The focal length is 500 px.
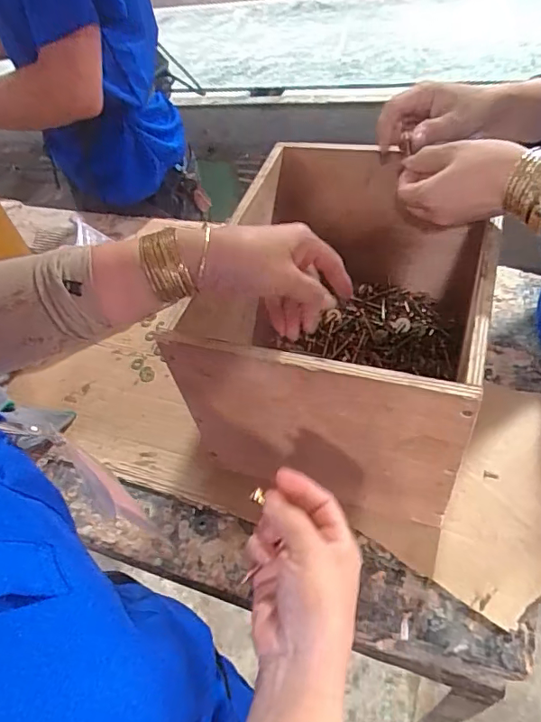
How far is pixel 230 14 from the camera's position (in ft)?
6.911

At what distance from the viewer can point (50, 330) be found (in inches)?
14.80

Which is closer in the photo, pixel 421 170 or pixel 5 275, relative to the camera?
pixel 5 275

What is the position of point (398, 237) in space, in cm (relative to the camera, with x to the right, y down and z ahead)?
(16.8, -16.1, 65.4)

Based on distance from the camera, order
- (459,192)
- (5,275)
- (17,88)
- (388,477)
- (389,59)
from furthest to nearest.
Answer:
(389,59), (17,88), (388,477), (459,192), (5,275)

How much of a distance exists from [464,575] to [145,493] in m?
0.363

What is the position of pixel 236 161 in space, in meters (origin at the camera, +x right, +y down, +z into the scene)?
(-0.117, -0.686, 1.727)

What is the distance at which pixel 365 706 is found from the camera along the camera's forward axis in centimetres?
109.6

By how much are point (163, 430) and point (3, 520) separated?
0.425 m

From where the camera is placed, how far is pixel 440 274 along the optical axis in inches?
26.07

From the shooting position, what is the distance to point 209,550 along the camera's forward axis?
548 millimetres

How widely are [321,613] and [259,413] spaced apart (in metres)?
0.209

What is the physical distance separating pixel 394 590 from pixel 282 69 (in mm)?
1629

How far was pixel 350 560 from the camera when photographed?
12.34 inches

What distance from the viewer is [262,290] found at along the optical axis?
0.404 m

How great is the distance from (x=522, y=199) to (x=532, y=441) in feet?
0.985

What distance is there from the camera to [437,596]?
1.584 ft

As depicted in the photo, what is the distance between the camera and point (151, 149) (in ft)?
3.104

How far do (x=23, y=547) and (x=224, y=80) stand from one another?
175.2 cm

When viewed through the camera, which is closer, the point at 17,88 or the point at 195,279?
the point at 195,279

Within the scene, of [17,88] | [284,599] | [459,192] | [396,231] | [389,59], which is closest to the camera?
[284,599]

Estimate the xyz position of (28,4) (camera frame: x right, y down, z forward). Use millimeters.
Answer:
(-352, -518, 727)

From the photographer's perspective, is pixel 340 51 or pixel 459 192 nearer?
pixel 459 192
